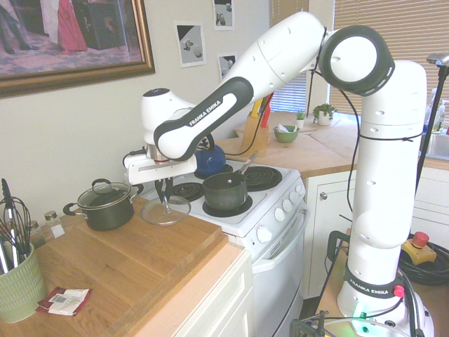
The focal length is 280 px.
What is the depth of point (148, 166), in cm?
78.2
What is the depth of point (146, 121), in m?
0.704
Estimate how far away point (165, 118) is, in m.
0.701
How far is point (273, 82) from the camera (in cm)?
57.5
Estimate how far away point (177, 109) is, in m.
0.697
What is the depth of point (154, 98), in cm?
67.5
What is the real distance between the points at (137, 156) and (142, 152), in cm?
1.9
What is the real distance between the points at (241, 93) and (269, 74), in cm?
6.6
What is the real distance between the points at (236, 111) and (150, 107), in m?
0.230
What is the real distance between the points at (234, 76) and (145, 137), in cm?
30.5
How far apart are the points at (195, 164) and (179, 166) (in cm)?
4.9
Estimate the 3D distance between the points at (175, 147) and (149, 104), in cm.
14.5
